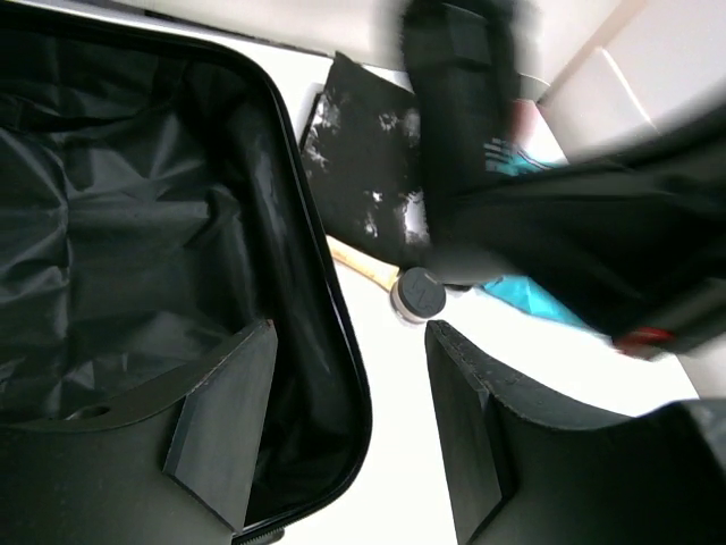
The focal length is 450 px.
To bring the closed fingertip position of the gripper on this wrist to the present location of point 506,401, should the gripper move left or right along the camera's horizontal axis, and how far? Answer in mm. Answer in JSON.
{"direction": "right", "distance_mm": 31}

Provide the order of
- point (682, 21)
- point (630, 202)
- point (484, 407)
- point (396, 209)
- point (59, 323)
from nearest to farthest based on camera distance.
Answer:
point (484, 407) → point (630, 202) → point (59, 323) → point (396, 209) → point (682, 21)

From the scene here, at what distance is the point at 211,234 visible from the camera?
0.400 m

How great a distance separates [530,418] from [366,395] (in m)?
0.274

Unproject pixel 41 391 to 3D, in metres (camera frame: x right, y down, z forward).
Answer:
(-0.227, 0.078, 0.307)

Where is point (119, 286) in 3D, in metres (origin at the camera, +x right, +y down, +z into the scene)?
(-0.204, 0.006, 0.364)

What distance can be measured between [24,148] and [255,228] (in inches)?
7.96

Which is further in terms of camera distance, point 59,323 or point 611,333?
point 59,323

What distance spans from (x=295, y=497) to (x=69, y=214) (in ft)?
0.961

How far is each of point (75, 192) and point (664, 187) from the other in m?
0.424

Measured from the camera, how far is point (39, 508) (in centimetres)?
4.8

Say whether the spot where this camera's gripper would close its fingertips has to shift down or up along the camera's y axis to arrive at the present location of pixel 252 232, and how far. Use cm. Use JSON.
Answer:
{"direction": "up", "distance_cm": 5.9}

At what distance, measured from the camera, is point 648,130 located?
0.794 meters

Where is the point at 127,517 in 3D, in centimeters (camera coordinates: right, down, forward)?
(-3.5, 3.5, 6.4)

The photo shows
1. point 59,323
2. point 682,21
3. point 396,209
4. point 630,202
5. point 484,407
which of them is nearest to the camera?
point 484,407

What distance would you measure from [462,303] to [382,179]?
18.7cm

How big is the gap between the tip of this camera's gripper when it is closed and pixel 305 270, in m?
0.230

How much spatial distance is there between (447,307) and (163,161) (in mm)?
359

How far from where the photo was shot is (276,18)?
2.025 feet

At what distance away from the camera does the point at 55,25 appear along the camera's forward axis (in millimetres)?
350

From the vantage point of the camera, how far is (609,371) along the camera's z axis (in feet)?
2.130

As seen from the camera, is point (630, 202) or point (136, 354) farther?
point (136, 354)

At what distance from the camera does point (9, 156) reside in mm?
361

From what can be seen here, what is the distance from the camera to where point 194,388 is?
8.6 centimetres

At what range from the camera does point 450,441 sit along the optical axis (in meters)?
0.110

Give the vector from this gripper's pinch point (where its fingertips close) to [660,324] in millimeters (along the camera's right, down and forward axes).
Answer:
(116, 1, 15)
